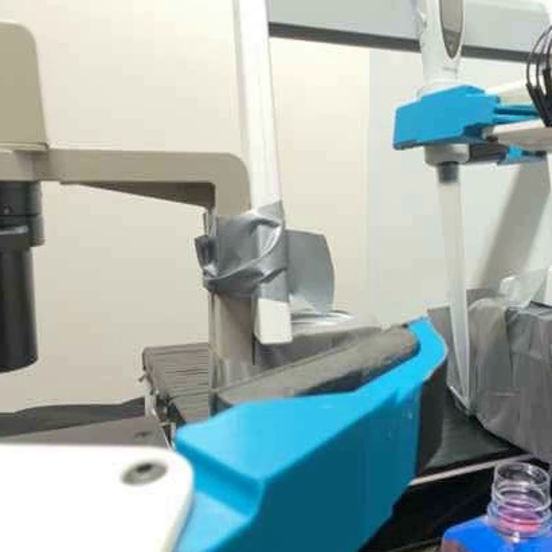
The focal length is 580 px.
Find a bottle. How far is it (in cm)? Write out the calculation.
Position in the image: (517, 539)
Edge pixels: (442, 540), (550, 506)
Size in pixels = sqrt((550 - 442)^2 + (540 - 506)^2) = 113 px
True size: about 7.5 cm
Depth = focal length * true size / size in pixels = 580 * 7.5 / 113 = 38.5 cm
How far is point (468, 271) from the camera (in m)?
0.642
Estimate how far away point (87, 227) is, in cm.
105.6
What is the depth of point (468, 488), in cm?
55.5
